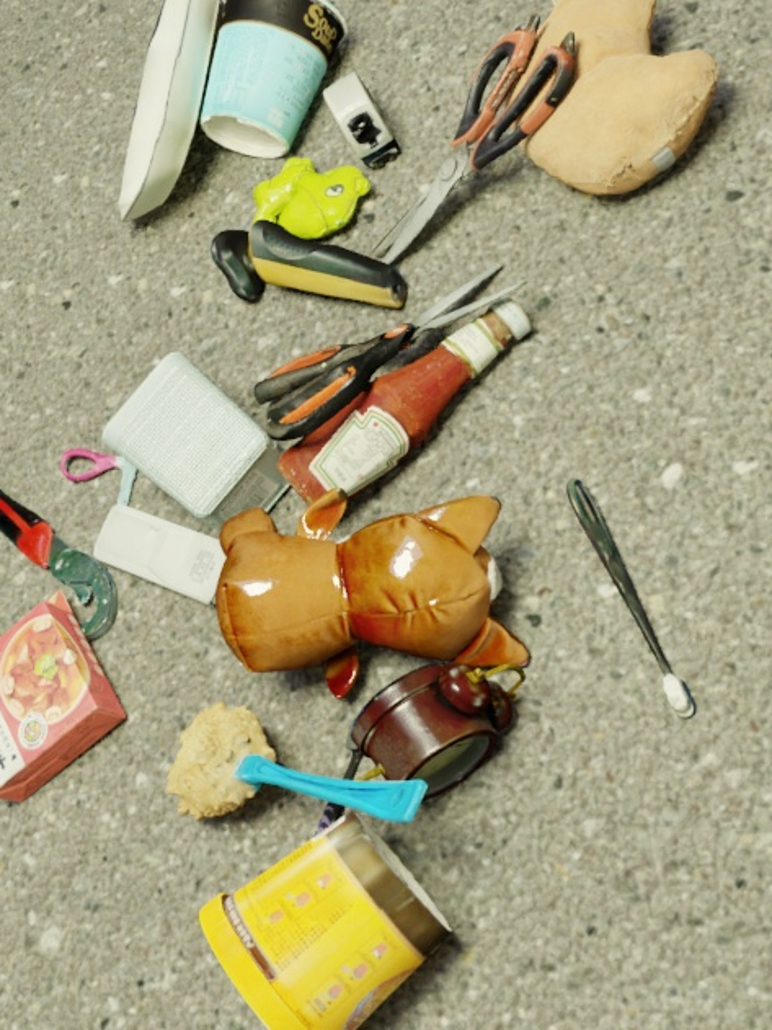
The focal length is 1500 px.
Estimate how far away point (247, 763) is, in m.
0.930
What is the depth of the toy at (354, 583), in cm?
99.9
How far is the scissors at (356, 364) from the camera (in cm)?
109.0
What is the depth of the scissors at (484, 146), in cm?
112.1
